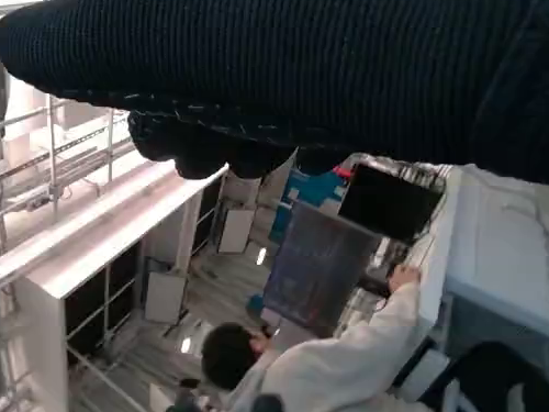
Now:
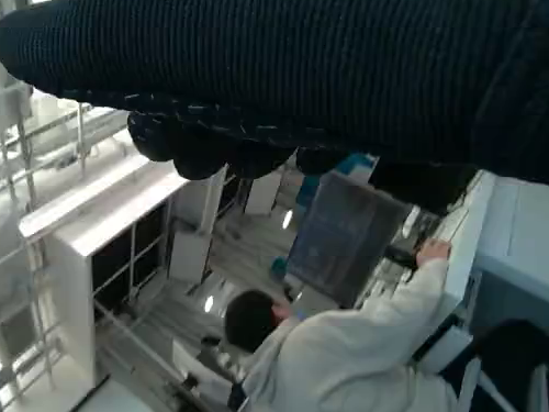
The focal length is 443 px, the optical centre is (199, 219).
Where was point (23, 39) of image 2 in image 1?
on the gripper
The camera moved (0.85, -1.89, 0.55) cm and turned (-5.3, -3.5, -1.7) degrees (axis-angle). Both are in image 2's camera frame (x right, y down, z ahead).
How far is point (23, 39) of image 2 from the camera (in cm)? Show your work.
Match in image 1: it moves with the camera, so can't triangulate
Depth ≈ 8.2 cm
